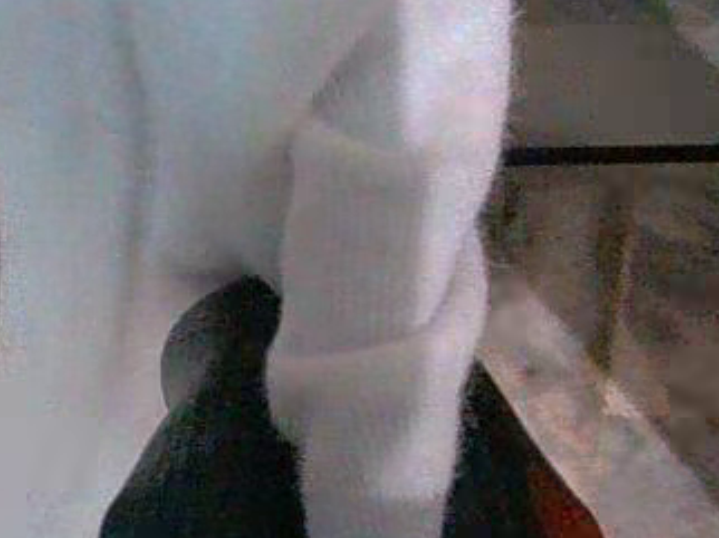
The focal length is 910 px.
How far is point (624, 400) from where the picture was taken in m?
0.834

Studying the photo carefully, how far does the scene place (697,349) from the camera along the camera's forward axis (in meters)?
0.868

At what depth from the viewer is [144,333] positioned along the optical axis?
97 mm

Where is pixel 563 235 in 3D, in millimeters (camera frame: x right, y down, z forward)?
(203, -33, 946)

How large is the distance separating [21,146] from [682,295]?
0.879m

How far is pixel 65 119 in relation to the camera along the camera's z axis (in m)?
0.087

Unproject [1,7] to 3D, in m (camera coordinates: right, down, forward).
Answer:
(-0.035, -0.025, 0.085)

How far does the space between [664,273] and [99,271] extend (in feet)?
2.892

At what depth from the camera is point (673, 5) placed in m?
1.169

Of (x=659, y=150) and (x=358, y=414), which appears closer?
(x=358, y=414)

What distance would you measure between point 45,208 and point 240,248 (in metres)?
0.030

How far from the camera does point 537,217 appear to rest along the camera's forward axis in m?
0.960

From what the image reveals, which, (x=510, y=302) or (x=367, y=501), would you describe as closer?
(x=367, y=501)

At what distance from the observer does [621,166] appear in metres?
1.002

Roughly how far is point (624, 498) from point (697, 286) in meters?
0.241

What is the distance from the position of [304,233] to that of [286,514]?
19 millimetres

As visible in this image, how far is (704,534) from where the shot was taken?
2.489 ft

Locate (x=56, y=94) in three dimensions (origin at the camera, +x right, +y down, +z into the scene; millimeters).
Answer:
(-30, -17, 87)

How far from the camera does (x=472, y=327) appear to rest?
64 millimetres
